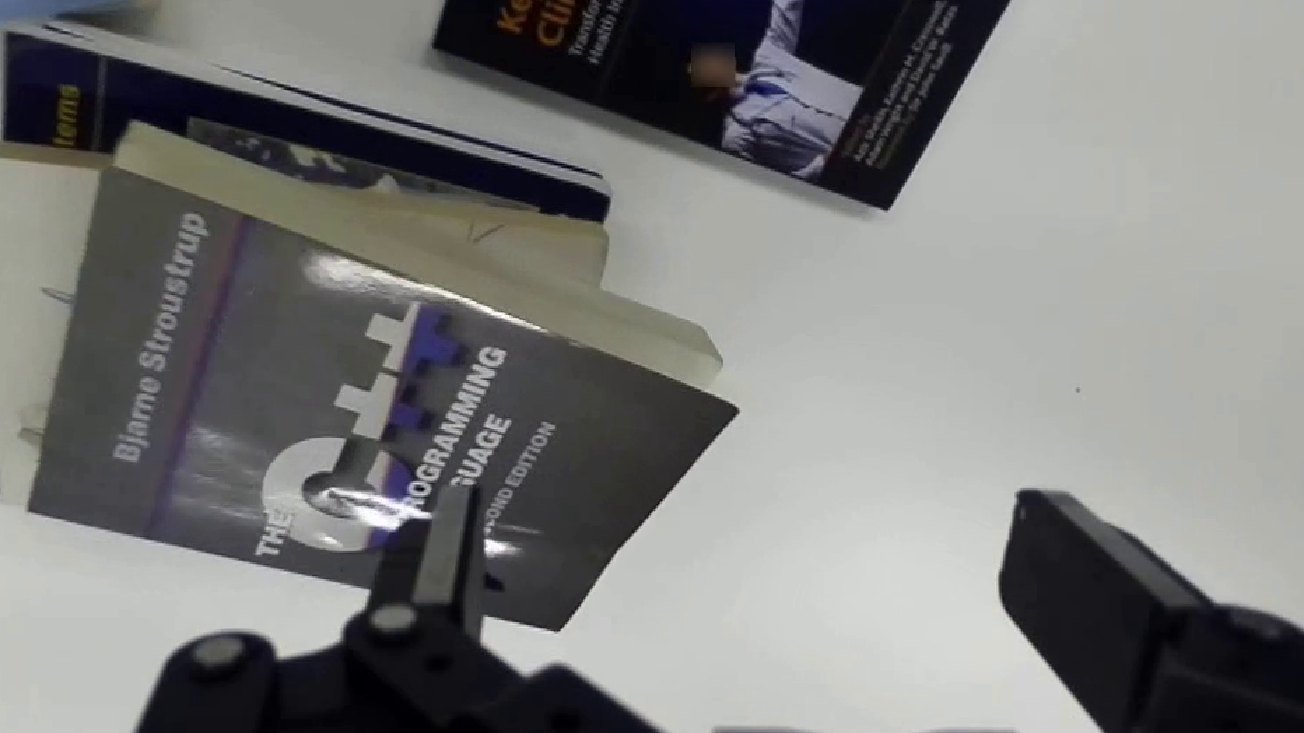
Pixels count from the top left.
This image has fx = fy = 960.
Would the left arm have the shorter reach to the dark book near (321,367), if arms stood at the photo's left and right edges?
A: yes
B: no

A

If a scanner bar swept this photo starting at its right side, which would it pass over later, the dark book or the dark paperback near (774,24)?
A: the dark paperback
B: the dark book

B

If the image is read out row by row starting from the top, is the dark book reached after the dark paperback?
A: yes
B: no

A

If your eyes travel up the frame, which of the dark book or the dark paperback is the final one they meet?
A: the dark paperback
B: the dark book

A

